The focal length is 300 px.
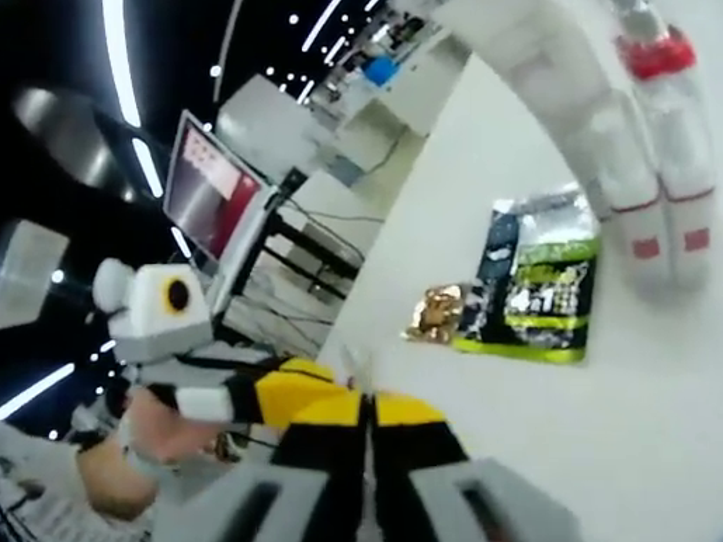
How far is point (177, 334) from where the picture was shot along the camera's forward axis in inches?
6.68

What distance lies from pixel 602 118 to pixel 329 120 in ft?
15.272

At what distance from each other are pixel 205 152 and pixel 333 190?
5.750 ft

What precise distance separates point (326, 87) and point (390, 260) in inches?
183.15

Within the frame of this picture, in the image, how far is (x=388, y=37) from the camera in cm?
347.9

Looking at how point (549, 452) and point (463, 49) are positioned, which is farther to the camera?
point (463, 49)

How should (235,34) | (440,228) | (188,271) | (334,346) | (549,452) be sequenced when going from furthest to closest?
(235,34) > (334,346) > (440,228) > (188,271) > (549,452)

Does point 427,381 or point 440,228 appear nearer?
point 427,381

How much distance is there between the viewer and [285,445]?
0.070 metres

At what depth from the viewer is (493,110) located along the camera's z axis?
0.406 m

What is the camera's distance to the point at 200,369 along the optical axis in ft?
0.512

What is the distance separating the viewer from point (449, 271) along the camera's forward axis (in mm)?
297

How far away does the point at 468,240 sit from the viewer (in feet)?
0.977

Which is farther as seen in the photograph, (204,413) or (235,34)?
(235,34)

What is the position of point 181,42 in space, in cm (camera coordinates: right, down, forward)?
(-203.0, -249.5, 204.3)

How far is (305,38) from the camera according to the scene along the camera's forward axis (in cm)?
379.7

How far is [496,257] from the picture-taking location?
24.4 centimetres

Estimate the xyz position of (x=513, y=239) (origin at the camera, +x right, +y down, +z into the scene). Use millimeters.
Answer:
(134, -27, 235)

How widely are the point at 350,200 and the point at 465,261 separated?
2.042 meters

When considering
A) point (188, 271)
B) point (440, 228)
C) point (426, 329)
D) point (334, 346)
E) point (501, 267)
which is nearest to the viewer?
point (188, 271)

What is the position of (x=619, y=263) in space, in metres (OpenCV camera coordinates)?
(0.173, -0.004, 0.141)

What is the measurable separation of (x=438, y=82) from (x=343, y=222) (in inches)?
59.93

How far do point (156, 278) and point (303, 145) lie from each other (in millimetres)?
4401
